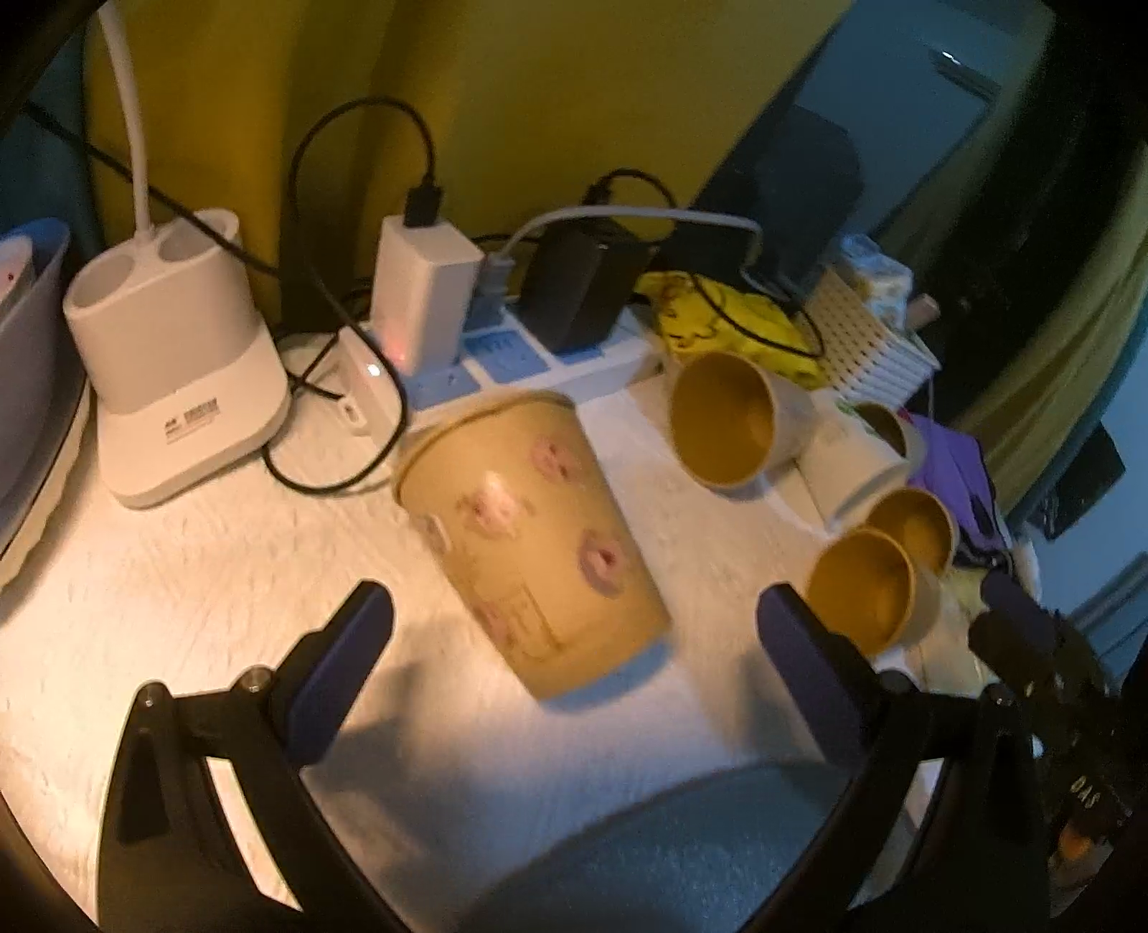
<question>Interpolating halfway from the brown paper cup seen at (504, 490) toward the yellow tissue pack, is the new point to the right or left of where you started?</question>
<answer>right</answer>
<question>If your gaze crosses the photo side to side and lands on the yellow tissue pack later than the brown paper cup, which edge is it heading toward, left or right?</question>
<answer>right</answer>
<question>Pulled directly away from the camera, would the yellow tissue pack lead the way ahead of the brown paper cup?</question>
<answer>yes</answer>
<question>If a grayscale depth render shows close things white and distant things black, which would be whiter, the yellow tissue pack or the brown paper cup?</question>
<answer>the brown paper cup</answer>
